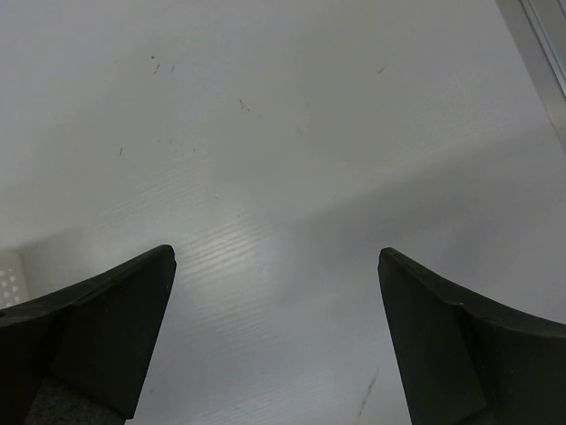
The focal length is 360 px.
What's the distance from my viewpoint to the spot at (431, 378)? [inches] About 3.7 inches
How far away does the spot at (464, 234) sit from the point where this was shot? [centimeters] About 29.1 centimeters
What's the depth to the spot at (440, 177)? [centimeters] About 29.4 centimeters
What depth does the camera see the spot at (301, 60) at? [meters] About 0.308 meters
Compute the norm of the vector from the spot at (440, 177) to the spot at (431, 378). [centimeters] About 23.3 centimeters
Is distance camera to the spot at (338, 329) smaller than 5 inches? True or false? False
